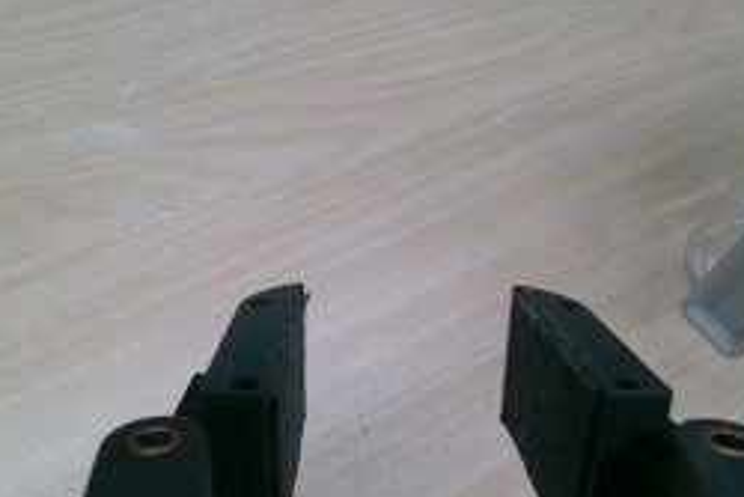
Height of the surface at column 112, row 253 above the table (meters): 0.000
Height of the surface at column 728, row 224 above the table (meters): 0.025
